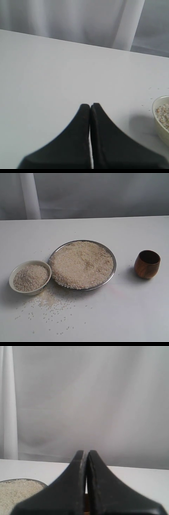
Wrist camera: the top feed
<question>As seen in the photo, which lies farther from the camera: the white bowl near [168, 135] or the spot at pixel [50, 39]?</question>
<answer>The spot at pixel [50, 39]</answer>
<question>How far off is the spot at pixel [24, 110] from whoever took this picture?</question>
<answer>36.3 centimeters</answer>
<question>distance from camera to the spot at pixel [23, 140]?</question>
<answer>30.9 centimeters</answer>
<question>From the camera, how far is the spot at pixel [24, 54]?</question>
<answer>54.5 centimeters</answer>
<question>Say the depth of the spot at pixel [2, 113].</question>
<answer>35.2 centimeters</answer>
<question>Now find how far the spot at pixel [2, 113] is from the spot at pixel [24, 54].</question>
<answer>24.7 centimeters</answer>
